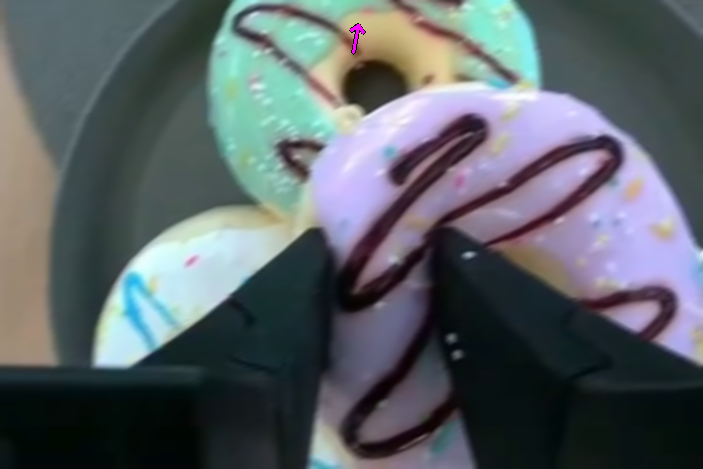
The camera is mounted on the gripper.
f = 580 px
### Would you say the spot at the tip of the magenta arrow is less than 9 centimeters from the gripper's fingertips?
yes

